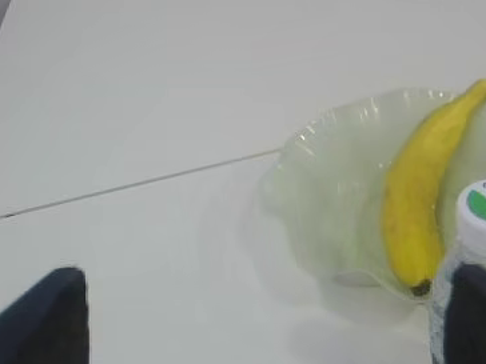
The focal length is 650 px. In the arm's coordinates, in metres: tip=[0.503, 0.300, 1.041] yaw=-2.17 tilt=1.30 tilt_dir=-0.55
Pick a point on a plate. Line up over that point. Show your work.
Plate: at (339, 182)
Where the gripper would land: below the image
Gap right in the image ≈ 0.027 m
Gap up in the image ≈ 0.332 m
Image right, in the arm's axes = (cos(yaw), sin(yaw)) = (cos(-2.17), sin(-2.17)) = (-0.564, -0.826)
Image up, in the arm's axes = (-sin(yaw), cos(yaw)) = (0.826, -0.564)
Move = gap right × image right + gap up × image up = 0.027 × (-0.564, -0.826) + 0.332 × (0.826, -0.564) = (0.259, -0.210) m
Target = tip + move = (0.503, 0.300) + (0.259, -0.210) = (0.762, 0.090) m
Distance to move = √(0.259² + (-0.210)²) = 0.333 m
Lined up already (within 0.02 m)? 0.333 ≥ 0.02, so no
